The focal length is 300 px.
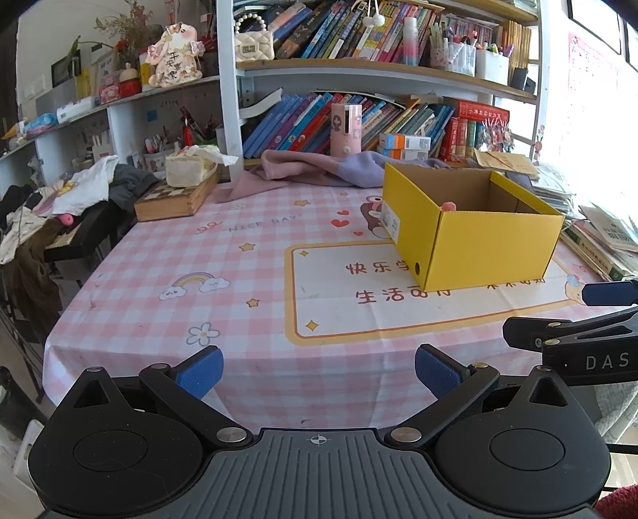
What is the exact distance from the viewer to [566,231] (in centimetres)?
51.2

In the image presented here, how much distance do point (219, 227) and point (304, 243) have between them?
18.1 centimetres

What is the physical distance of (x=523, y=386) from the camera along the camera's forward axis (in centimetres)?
7.1

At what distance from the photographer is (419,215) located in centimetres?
37.5

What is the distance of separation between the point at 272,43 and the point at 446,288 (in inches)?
29.68

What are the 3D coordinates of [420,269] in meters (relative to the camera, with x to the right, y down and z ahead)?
(0.135, -0.008, 0.386)

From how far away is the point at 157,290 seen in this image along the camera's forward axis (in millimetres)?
391

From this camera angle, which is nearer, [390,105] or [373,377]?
[373,377]

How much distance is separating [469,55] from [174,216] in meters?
0.882

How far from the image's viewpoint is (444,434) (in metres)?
0.058

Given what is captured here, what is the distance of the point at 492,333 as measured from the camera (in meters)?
0.319

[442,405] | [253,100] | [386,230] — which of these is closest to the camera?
[442,405]

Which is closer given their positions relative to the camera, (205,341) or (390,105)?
(205,341)

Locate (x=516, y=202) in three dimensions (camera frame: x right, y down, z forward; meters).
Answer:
(0.359, -0.134, 0.449)

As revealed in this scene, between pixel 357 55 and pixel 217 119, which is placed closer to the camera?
pixel 357 55

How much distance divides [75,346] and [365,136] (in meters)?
0.858

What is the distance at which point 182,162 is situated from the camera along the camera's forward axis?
57.5cm

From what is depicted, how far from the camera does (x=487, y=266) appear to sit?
1.215ft

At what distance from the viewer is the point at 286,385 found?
321 millimetres

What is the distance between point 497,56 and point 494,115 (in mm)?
239

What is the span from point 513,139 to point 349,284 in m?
0.900

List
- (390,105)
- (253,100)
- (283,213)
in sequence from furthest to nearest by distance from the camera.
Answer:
1. (253,100)
2. (390,105)
3. (283,213)

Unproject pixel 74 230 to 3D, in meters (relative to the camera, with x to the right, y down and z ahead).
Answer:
(-0.616, -0.113, 0.552)
